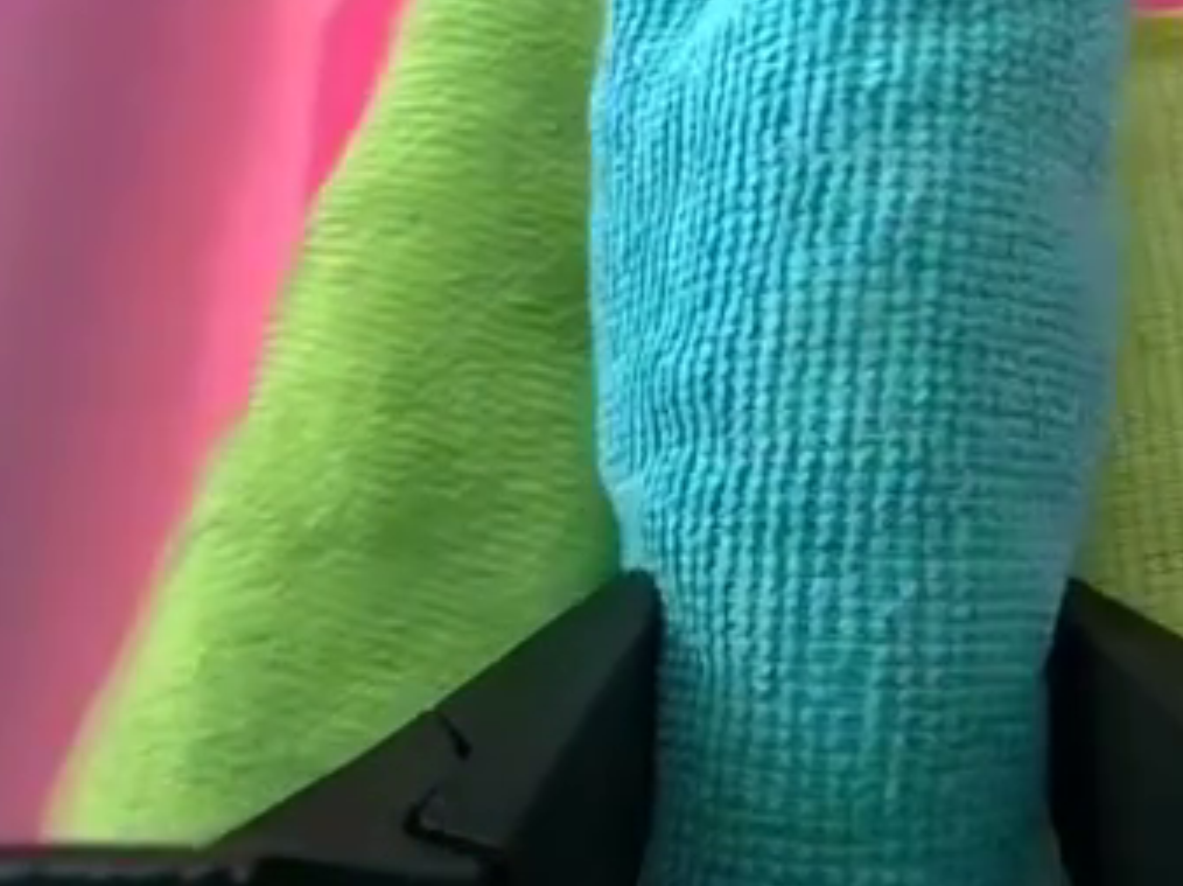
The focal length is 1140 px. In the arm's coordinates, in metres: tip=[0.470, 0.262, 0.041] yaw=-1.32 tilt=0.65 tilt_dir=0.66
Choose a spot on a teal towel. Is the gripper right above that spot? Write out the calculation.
Teal towel: at (855, 393)
Where the gripper would land: (866, 632)
Error right in the picture ≈ 0.004 m
Error up in the picture ≈ 0.016 m
Picture right, in the arm's axes = (cos(yaw), sin(yaw)) = (cos(-1.32), sin(-1.32)) = (0.248, -0.969)
Picture up, in the arm's axes = (-sin(yaw), cos(yaw)) = (0.969, 0.248)
Move = error right × picture right + error up × picture up = 0.004 × (0.248, -0.969) + 0.016 × (0.969, 0.248) = (0.016, 0.000) m
Goal = tip + move = (0.470, 0.262) + (0.016, 0.000) = (0.486, 0.262) m
Distance to move = √(0.016² + 0.000²) = 0.016 m
Lined up (within 0.02 m)? 0.016 < 0.02, so yes
